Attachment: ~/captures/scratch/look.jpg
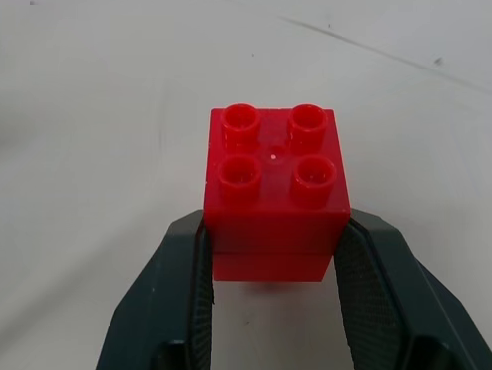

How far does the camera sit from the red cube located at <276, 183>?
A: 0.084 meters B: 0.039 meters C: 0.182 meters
A: 0.084 meters
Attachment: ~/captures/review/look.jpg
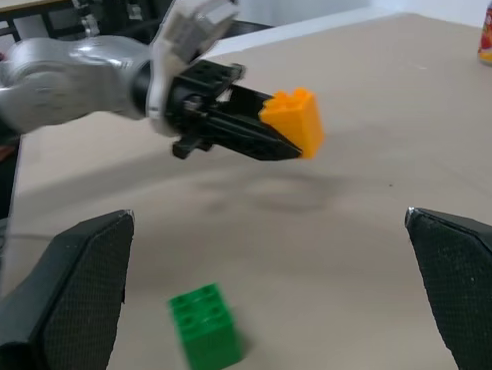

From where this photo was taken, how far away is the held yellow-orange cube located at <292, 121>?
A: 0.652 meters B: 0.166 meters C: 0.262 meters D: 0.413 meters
C: 0.262 meters
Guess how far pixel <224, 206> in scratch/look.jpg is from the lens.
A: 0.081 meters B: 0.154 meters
A: 0.081 meters
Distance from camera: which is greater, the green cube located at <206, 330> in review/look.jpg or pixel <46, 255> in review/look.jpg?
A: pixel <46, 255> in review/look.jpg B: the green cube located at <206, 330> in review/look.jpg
B: the green cube located at <206, 330> in review/look.jpg
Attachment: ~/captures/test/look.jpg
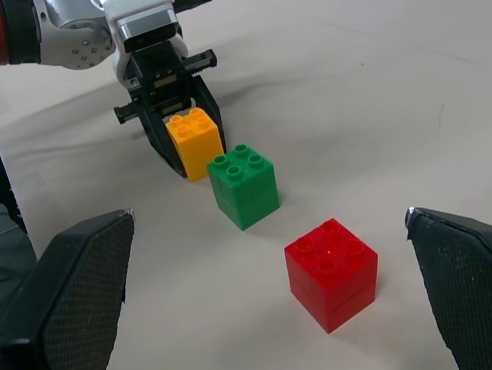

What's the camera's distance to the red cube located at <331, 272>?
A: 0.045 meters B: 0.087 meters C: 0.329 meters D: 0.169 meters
D: 0.169 meters
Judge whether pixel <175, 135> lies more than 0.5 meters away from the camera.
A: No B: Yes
A: No
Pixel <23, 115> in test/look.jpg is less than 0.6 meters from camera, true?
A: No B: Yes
B: Yes
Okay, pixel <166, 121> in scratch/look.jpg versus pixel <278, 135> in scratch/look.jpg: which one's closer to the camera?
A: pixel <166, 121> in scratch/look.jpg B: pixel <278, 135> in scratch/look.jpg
B: pixel <278, 135> in scratch/look.jpg
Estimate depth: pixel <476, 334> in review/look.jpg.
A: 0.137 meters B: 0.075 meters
B: 0.075 meters
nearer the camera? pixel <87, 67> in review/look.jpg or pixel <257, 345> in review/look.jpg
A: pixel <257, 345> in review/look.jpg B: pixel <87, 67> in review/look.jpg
A: pixel <257, 345> in review/look.jpg
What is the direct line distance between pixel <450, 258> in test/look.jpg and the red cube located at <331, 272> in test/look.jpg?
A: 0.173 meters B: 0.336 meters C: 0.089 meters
C: 0.089 meters
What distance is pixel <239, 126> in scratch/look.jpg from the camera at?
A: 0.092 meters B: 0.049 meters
A: 0.092 meters
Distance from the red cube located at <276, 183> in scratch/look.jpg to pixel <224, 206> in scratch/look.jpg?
0.012 meters.
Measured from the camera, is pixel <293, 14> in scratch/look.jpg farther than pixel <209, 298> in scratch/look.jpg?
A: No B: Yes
B: Yes
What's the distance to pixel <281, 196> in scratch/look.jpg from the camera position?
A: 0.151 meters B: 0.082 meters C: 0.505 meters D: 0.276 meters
B: 0.082 meters
